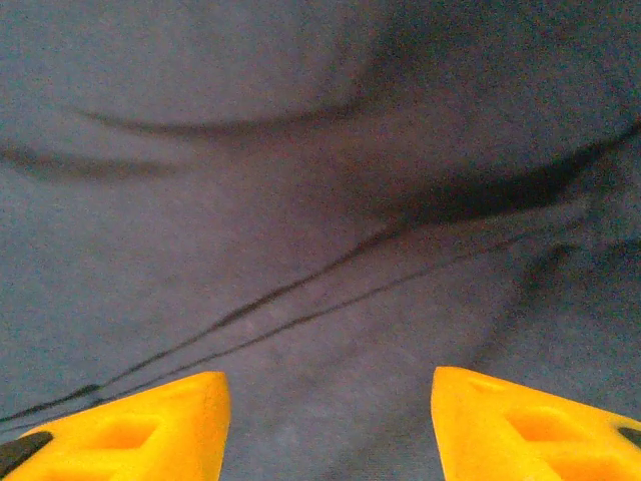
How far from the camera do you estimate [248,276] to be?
0.530ft

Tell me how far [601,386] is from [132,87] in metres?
0.213

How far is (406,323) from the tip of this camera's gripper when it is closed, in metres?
0.053

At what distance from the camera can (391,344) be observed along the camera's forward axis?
0.140m

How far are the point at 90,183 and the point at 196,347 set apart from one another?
9.7cm

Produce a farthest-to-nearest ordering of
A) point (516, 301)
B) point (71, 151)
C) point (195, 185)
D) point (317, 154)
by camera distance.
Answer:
point (71, 151)
point (195, 185)
point (317, 154)
point (516, 301)

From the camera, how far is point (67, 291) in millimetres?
204

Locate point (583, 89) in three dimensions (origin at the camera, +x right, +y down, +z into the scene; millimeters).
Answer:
(77, -45, 115)

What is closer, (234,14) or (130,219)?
(234,14)

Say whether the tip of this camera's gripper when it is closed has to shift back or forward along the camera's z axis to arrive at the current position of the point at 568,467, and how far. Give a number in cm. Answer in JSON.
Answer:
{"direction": "back", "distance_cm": 3.6}

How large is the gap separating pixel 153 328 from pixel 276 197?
0.287 ft

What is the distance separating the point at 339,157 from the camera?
144 millimetres

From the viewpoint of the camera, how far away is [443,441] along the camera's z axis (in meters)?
0.086

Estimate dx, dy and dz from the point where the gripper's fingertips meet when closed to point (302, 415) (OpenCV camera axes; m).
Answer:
(-0.009, 0.033, 0.062)

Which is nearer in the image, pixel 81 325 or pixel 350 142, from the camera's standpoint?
pixel 350 142

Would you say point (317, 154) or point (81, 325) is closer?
point (317, 154)

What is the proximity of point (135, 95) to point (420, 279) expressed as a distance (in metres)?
0.149

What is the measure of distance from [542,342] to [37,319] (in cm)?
24.2

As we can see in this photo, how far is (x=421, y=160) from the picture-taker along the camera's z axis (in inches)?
5.25

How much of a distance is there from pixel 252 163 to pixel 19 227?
152 mm

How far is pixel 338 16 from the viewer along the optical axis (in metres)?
0.141

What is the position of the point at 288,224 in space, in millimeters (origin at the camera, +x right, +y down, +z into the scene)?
(-12, -8, 153)

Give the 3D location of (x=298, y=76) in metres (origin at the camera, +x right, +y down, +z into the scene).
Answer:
(-0.008, -0.063, 0.148)

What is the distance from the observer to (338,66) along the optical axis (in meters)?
0.143

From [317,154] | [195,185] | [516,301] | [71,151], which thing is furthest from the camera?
[71,151]

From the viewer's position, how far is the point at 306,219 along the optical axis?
0.494 feet

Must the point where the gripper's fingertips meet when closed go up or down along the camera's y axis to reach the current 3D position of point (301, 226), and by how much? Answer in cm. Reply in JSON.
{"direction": "up", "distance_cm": 4.1}
